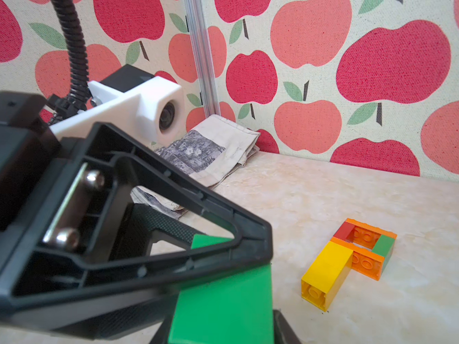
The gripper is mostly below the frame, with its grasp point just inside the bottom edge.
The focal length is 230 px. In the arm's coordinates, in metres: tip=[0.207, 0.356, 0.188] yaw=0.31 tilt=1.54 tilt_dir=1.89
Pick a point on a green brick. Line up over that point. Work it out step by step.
Green brick: at (222, 324)
Spot straight below the gripper: below the image
Gap right in the image ≈ 0.003 m
Gap up in the image ≈ -0.007 m (measured parallel to the ground, though from here the point appears above the landing spot)
Image right, in the arm's axes = (cos(yaw), sin(yaw)) = (cos(0.31), sin(0.31)) = (0.952, 0.305)
Image up, in the arm's axes = (-sin(yaw), cos(yaw)) = (-0.305, 0.952)
Move = gap right * image right + gap up * image up = 0.003 * (0.952, 0.305) + (-0.007) * (-0.305, 0.952) = (0.005, -0.006) m
Target = tip + move = (0.207, 0.356) + (0.005, -0.006) = (0.212, 0.350) m
Distance to move = sqrt(0.005^2 + (-0.006)^2) = 0.008 m
Lined up before the move (within 0.02 m)? 0.008 < 0.02, so yes
